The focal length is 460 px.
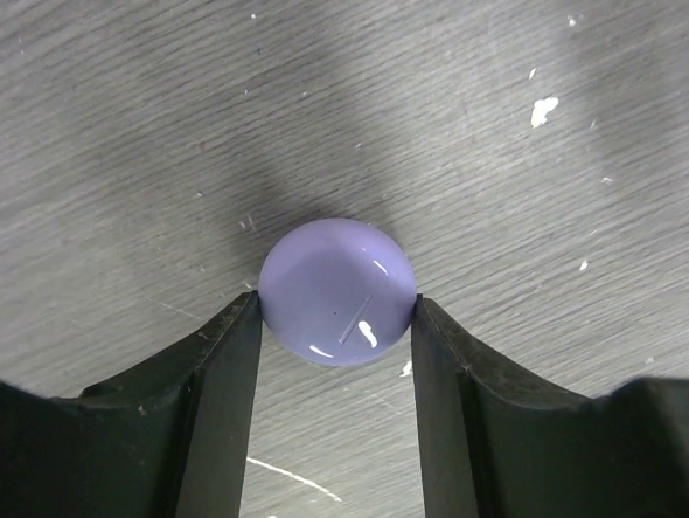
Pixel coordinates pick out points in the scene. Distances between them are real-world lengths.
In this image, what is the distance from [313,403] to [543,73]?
145mm

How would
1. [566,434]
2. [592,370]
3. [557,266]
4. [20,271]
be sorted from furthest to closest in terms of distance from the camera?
1. [592,370]
2. [557,266]
3. [20,271]
4. [566,434]

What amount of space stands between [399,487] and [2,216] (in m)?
0.19

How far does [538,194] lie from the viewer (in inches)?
6.39

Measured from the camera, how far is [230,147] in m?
0.14

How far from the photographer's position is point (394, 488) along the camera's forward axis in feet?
0.67

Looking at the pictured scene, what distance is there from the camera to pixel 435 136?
15.0cm

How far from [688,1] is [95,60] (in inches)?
7.24

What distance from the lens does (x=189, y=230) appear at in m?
0.15

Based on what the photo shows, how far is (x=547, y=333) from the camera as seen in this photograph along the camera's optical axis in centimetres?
18.5

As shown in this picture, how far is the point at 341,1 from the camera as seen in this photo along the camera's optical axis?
0.13m

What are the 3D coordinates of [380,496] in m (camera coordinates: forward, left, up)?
(0.206, -0.016, -0.106)

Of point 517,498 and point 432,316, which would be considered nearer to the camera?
point 517,498

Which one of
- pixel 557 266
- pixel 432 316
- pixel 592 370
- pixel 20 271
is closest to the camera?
pixel 432 316

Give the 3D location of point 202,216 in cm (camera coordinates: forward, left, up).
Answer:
(15.0, 4.7, 1.4)

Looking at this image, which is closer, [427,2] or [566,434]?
[566,434]

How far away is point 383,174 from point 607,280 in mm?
101

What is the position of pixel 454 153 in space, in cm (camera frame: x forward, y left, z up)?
(15.3, -3.7, 3.5)

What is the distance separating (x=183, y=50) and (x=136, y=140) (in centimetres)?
3.1

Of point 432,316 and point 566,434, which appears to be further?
point 432,316

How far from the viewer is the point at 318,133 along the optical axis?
14.5 centimetres

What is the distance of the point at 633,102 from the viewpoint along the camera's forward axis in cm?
15.5

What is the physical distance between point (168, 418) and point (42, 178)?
11.2 centimetres
